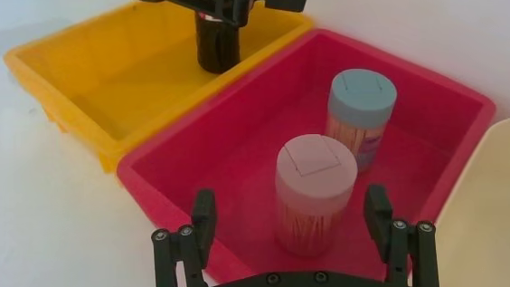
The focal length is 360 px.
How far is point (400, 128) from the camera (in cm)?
34.4
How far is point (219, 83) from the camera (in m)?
0.286
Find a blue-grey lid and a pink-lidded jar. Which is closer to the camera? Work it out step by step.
Blue-grey lid: at (362, 97), depth ≈ 25.9 cm
Pink-lidded jar: at (316, 176), depth ≈ 20.8 cm
Comparison: 20.8 < 25.9
Closer to the camera: pink-lidded jar
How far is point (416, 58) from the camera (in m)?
0.321
